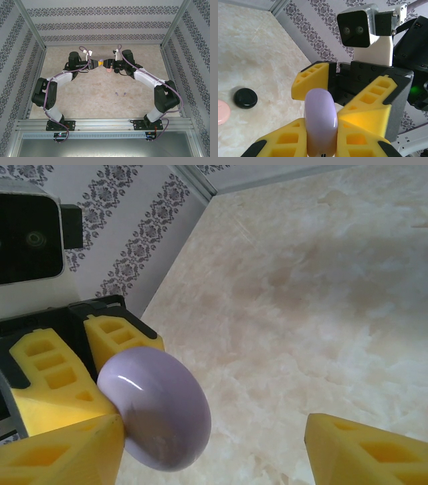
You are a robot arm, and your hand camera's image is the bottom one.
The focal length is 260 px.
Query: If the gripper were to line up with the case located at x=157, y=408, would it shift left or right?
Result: Confirmed: left.
